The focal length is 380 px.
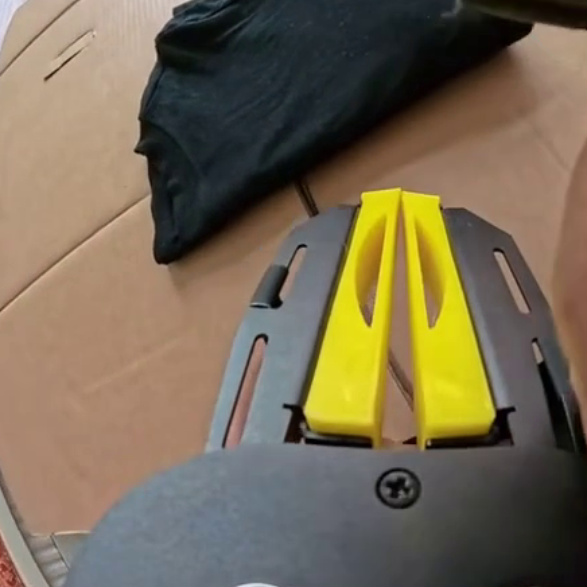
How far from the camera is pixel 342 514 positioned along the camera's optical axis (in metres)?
0.053

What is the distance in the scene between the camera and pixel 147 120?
323 millimetres

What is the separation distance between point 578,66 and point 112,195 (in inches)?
17.54

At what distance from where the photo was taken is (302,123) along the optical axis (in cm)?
26.2

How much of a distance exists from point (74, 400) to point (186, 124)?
288 millimetres

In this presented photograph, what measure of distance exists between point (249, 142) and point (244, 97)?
0.046 meters

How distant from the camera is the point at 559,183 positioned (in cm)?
20.6

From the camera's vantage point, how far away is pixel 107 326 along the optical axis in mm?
347

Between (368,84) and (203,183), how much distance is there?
0.499 ft

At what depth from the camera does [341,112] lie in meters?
0.247

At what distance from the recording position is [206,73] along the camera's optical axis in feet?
1.039

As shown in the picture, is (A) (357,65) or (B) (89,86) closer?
(A) (357,65)

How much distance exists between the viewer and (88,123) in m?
0.405

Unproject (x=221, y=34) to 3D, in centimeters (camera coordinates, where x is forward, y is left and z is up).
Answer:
(30.9, 8.3, 24.0)

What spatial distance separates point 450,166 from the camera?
23.8cm

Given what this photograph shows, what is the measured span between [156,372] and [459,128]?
1.026 feet

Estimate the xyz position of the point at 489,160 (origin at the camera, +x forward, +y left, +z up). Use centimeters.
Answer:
(22.7, -13.5, 8.9)

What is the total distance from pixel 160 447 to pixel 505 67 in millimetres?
419

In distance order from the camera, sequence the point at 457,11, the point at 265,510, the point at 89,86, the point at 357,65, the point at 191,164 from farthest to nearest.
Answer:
the point at 89,86 > the point at 191,164 > the point at 357,65 > the point at 457,11 > the point at 265,510

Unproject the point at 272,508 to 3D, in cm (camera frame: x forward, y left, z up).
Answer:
(5.6, 0.5, -3.3)

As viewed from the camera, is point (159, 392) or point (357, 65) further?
point (159, 392)

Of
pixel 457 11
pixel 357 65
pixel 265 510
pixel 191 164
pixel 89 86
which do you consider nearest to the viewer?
pixel 265 510

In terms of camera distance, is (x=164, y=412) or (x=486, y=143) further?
(x=164, y=412)
